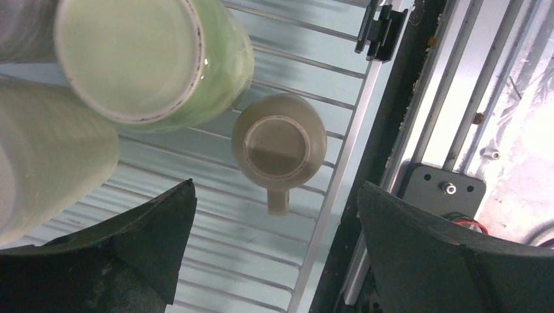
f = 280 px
In the camera's image, would moving the beige mug at pixel (x=279, y=135) straight to the left head it toward the pale green mug at pixel (x=156, y=55)?
Answer:
yes
To close the sideways distance to the pale green mug at pixel (x=156, y=55), should the arm shift right or left as seen by the wrist camera?
Answer:
left
